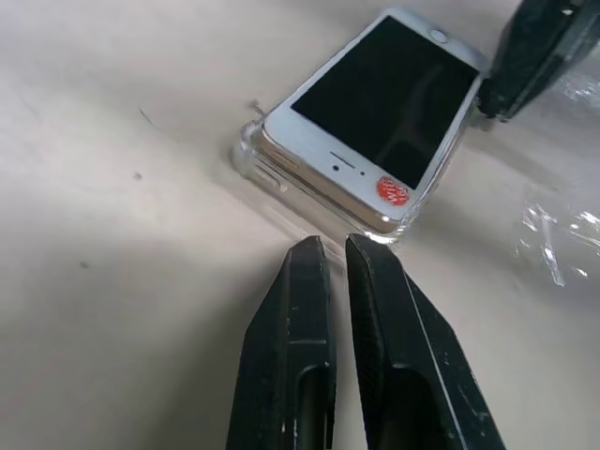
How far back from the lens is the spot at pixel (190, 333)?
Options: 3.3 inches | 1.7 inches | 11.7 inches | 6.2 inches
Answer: 3.3 inches
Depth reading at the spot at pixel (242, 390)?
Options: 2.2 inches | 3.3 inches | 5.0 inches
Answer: 2.2 inches
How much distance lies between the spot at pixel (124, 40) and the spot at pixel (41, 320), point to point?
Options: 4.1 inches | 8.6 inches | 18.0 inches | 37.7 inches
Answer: 4.1 inches
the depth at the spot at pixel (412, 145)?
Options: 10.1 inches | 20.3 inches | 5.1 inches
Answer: 5.1 inches
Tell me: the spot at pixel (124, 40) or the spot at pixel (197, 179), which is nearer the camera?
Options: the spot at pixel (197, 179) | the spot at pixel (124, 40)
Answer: the spot at pixel (197, 179)
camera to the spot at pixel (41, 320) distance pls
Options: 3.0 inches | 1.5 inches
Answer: 3.0 inches
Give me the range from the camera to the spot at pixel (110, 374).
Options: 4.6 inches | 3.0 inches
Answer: 3.0 inches
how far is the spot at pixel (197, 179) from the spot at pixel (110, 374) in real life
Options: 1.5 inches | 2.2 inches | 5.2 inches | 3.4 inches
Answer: 2.2 inches
